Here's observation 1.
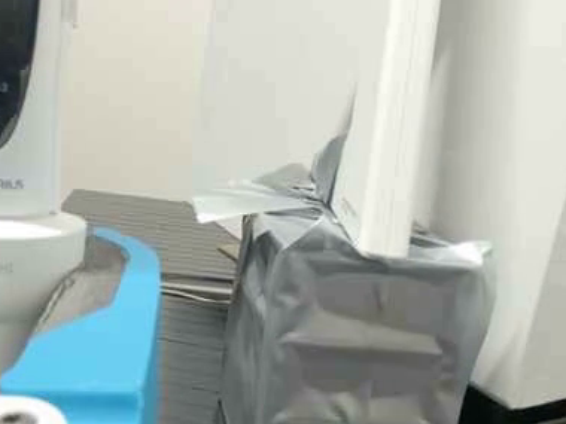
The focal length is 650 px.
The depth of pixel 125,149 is 106.4 centimetres.
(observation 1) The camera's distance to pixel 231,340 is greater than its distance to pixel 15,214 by 22.5 centimetres.
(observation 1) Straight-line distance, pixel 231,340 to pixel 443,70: 17.6 centimetres.
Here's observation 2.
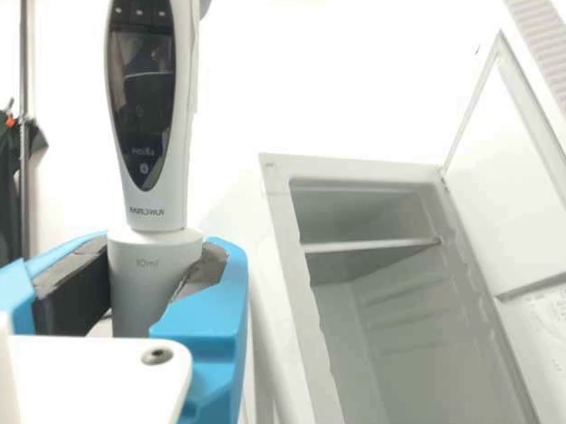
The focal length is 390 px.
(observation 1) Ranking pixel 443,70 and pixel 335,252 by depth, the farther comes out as pixel 443,70.
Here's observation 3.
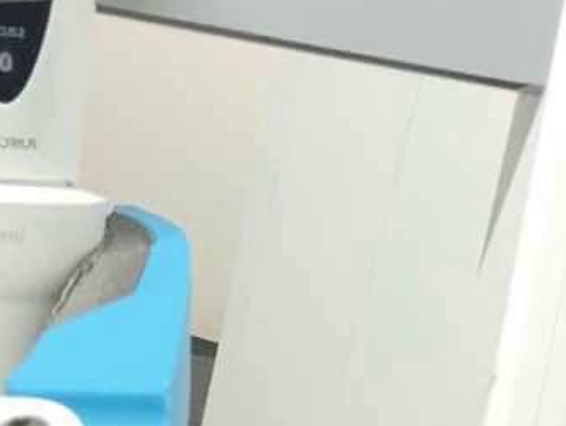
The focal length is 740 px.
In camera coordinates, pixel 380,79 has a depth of 33.9 centimetres.
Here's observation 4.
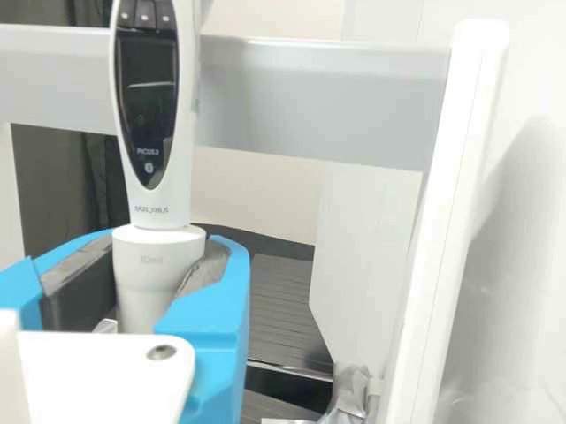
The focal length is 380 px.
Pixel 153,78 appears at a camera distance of 10.2 centimetres.
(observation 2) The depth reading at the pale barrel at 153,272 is 11.0 centimetres.
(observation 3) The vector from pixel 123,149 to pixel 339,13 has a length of 85.6 centimetres.
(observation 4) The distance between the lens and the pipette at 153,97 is 10.3 centimetres.
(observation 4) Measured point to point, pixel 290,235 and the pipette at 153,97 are 98.2 centimetres apart.
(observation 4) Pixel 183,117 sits 10.5 centimetres from the camera.
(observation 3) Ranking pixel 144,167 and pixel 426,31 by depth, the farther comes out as pixel 144,167.
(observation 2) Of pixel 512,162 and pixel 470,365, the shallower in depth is pixel 512,162.
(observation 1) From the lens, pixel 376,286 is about 27.6 centimetres away.
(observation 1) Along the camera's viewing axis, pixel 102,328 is 9.2 centimetres out.
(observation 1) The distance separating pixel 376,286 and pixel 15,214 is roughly 18.9 centimetres.
